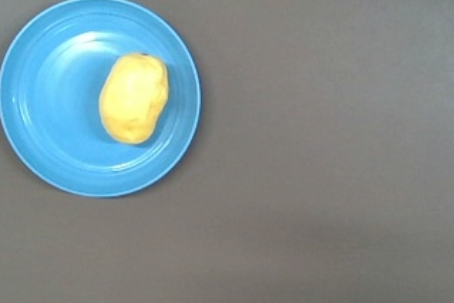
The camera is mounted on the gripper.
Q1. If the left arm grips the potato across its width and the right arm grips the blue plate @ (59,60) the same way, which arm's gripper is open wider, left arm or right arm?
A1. right arm

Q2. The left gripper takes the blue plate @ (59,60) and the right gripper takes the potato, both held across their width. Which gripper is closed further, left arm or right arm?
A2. right arm

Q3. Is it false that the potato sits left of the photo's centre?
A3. no

